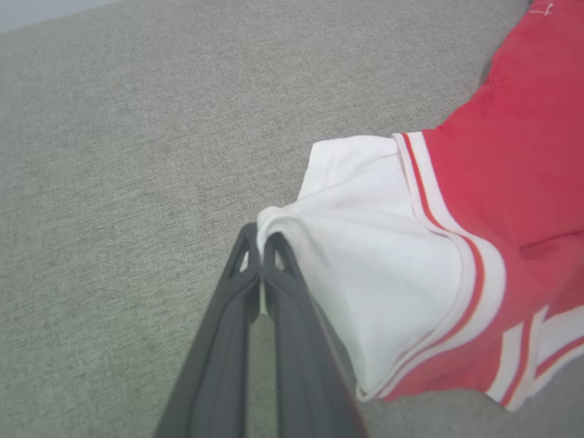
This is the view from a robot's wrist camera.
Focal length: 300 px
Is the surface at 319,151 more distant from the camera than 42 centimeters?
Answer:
no
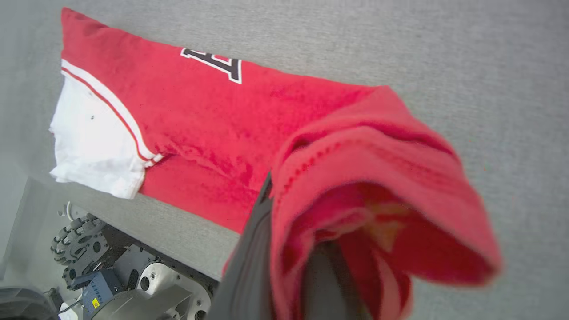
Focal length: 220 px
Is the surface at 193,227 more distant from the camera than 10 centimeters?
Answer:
yes
